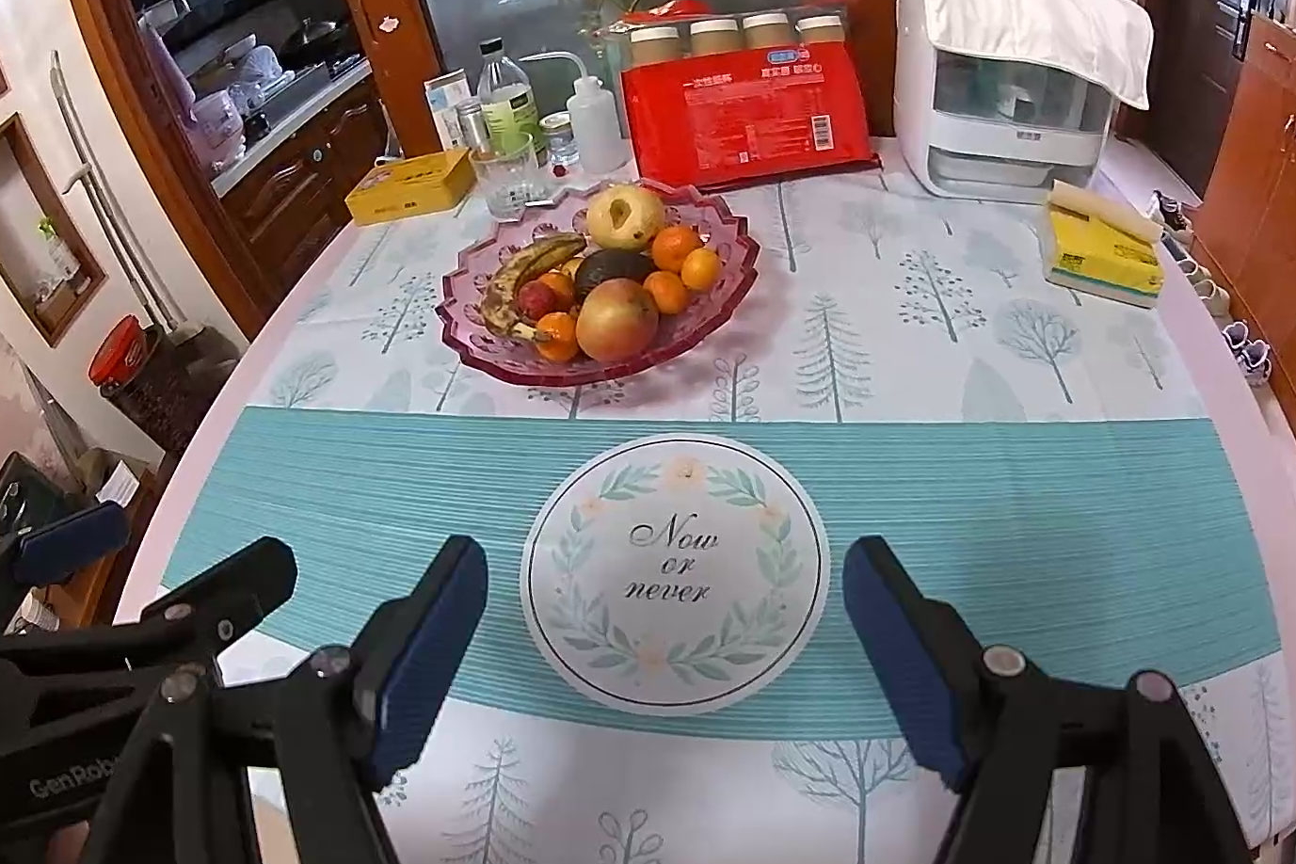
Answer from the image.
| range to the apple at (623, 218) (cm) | 51.2 |
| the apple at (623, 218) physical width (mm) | 73 |
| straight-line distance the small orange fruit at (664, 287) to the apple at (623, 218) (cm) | 8.5 |
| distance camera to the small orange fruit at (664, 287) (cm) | 48.3 |
